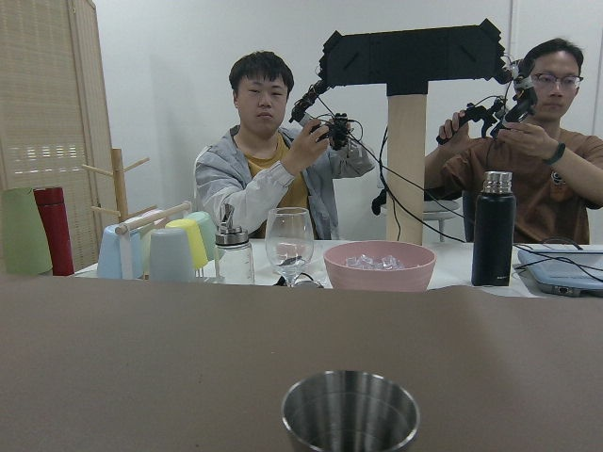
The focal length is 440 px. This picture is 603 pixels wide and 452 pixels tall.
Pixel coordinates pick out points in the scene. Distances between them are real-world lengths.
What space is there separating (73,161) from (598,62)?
7.993ft

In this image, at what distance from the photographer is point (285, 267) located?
0.669 meters

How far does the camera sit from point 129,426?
0.321m

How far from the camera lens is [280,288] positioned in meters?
0.595

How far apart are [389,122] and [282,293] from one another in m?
0.666

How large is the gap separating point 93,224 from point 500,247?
161.7 centimetres

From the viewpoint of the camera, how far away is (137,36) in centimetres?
241.3

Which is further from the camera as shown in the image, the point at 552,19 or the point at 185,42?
the point at 185,42

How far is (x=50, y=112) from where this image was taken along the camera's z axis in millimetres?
1604

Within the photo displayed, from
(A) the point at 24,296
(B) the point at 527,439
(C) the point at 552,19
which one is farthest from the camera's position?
(C) the point at 552,19

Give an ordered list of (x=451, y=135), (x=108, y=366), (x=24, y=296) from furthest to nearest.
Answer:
(x=451, y=135)
(x=24, y=296)
(x=108, y=366)

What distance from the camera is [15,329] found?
490mm

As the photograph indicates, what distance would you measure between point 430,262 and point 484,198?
0.214m

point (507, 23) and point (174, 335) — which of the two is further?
point (507, 23)

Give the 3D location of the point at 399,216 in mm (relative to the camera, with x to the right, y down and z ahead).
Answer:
(252, -32, 1128)

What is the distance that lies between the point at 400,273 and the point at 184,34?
2.199 metres

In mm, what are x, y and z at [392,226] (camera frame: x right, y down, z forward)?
(234, -5, 1132)

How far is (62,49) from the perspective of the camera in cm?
166.4

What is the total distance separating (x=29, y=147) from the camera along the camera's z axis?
151.1 cm

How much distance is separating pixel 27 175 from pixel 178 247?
1.113m

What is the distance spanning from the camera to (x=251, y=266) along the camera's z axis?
68.2 cm

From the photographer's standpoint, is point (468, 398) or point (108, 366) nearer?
point (468, 398)

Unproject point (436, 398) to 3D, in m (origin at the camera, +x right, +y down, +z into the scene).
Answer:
(0.106, 0.134, 0.344)
